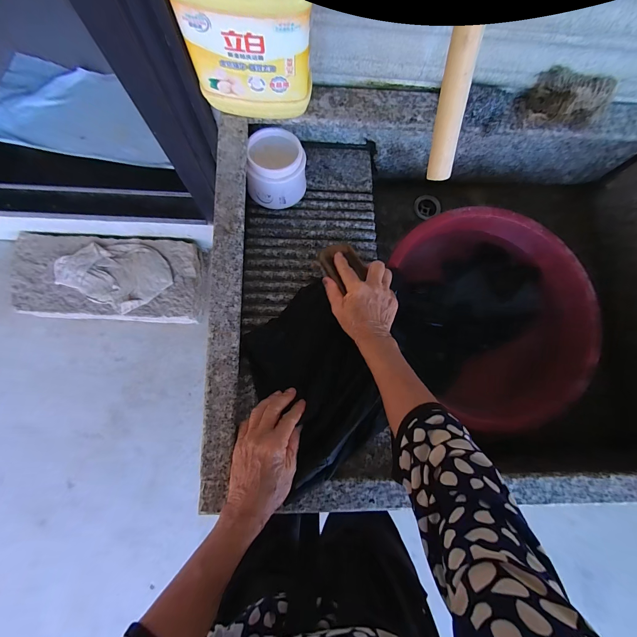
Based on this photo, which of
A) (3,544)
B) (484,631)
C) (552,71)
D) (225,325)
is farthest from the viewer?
(3,544)

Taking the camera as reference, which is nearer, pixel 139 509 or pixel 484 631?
pixel 484 631

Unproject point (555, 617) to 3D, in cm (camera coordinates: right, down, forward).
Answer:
(13.7, 17.3, 18.0)

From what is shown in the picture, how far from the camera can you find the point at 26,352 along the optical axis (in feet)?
3.643

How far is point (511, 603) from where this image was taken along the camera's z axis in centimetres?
18.3

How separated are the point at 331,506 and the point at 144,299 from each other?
0.930 meters

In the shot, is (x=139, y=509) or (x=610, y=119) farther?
(x=139, y=509)

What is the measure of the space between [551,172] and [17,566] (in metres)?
1.982

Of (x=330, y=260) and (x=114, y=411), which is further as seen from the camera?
(x=114, y=411)

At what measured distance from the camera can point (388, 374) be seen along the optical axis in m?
0.368

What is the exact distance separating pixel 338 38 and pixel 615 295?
27.32 inches

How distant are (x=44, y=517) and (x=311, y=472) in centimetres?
123.5

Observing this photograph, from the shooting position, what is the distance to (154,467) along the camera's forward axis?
3.754 ft

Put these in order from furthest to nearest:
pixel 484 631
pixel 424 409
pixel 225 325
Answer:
pixel 225 325, pixel 424 409, pixel 484 631

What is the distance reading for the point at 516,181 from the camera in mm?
659

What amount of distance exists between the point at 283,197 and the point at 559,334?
0.511 m

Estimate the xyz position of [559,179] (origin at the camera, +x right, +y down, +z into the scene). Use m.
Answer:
(0.519, -0.300, 0.669)

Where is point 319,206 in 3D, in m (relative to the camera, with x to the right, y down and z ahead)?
(0.002, -0.194, 0.536)

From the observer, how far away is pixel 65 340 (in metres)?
1.105

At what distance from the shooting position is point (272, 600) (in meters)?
0.356

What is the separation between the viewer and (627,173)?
607 mm

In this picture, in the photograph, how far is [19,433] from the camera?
3.573 ft

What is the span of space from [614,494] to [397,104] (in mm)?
611
